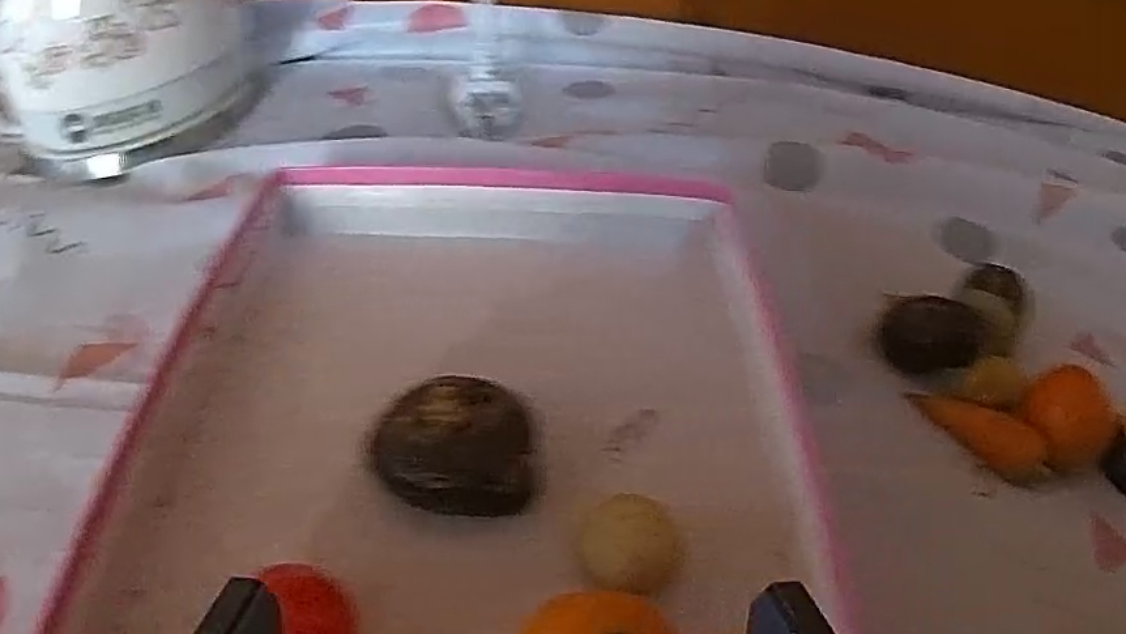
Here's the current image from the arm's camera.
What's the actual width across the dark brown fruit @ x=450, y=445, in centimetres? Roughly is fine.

4 centimetres

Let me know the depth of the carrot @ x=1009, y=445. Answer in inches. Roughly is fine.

9 inches

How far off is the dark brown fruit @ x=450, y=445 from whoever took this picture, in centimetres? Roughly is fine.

21 centimetres

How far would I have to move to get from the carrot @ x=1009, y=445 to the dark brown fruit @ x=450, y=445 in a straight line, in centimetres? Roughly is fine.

19 centimetres

